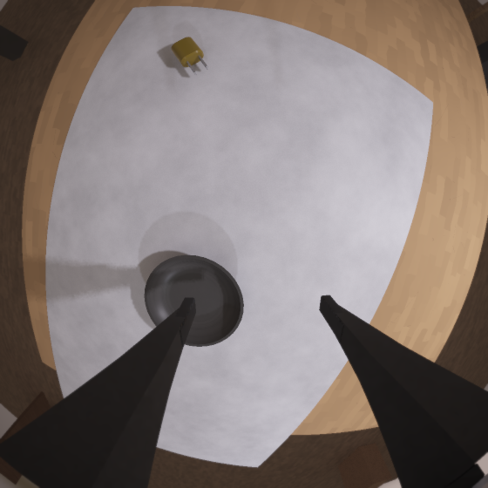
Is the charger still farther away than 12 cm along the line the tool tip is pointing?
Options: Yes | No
No
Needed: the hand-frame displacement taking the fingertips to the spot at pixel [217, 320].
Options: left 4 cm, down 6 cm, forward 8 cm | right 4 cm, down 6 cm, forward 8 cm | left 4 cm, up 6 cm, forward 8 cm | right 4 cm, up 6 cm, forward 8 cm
left 4 cm, down 6 cm, forward 8 cm
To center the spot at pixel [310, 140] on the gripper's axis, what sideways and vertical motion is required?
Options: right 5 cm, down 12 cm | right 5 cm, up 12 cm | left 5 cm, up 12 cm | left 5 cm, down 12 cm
right 5 cm, up 12 cm
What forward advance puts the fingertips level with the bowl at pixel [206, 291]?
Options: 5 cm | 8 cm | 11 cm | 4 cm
8 cm
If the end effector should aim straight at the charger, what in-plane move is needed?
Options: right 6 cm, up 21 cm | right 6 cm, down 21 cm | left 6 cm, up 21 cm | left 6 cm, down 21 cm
left 6 cm, up 21 cm
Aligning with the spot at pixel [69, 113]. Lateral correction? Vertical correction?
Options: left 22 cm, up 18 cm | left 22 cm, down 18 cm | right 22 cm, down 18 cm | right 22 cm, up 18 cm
left 22 cm, up 18 cm
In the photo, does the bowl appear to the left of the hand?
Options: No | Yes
Yes
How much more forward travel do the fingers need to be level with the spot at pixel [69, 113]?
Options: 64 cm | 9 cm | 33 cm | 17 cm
9 cm
